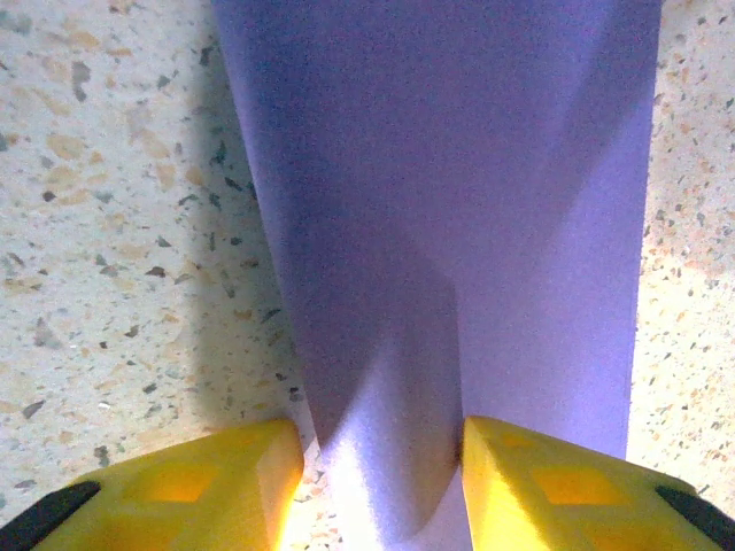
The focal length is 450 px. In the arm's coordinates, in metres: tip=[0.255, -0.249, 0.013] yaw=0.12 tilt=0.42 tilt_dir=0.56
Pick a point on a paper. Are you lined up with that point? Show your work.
Paper: at (459, 208)
Where the gripper would land: (373, 439)
Gap right in the picture ~ 0.018 m
Gap up in the picture ~ 0.047 m
Picture right, in the arm's axes = (cos(yaw), sin(yaw)) = (cos(0.12), sin(0.12)) = (0.993, 0.120)
Picture up, in the arm's axes = (-sin(yaw), cos(yaw)) = (-0.120, 0.993)
Move = gap right * picture right + gap up * picture up = 0.018 * (0.993, 0.120) + 0.047 * (-0.120, 0.993) = (0.012, 0.049) m
Target = tip + move = (0.255, -0.249) + (0.012, 0.049) = (0.267, -0.200) m
Length of the move = sqrt(0.012**2 + 0.049**2) = 0.050 m
Lined up (within 0.02 m)? 0.050 >= 0.02, so no
